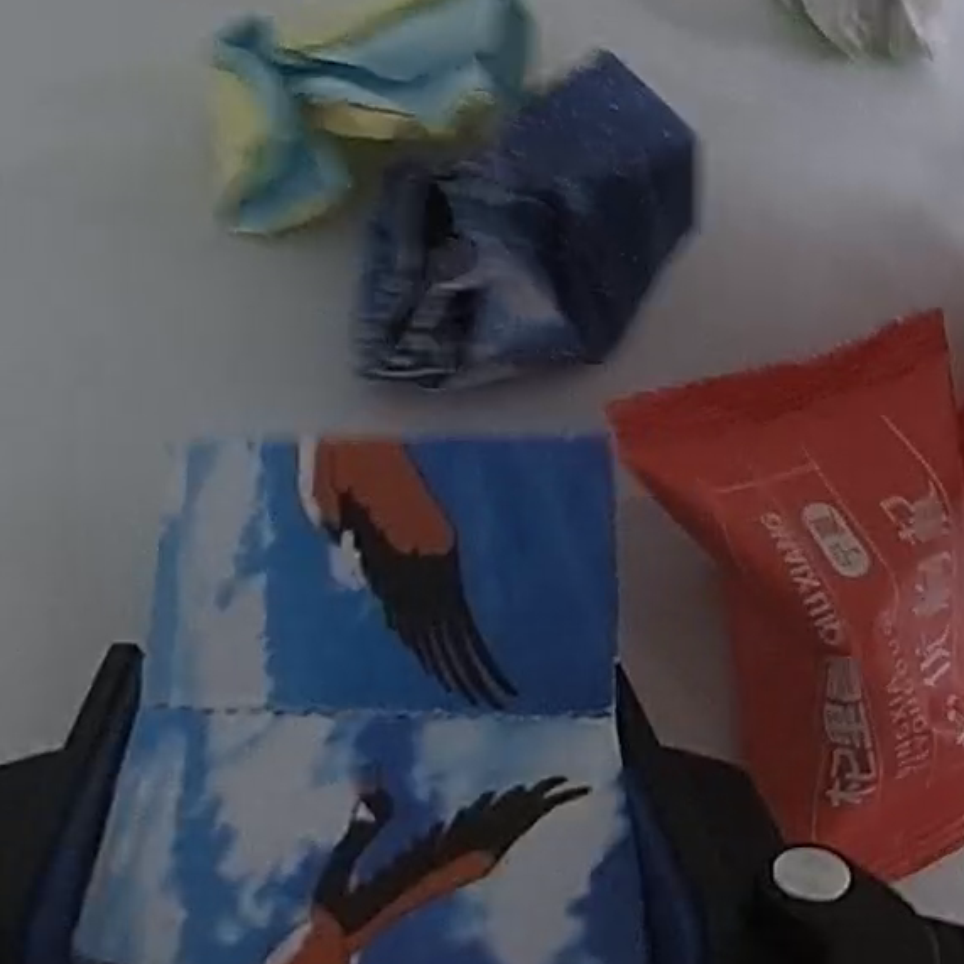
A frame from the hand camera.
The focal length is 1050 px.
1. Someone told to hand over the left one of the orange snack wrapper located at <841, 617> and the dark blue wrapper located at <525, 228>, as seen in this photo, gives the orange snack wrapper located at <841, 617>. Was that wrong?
yes
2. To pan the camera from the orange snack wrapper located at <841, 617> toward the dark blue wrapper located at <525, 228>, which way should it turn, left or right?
left
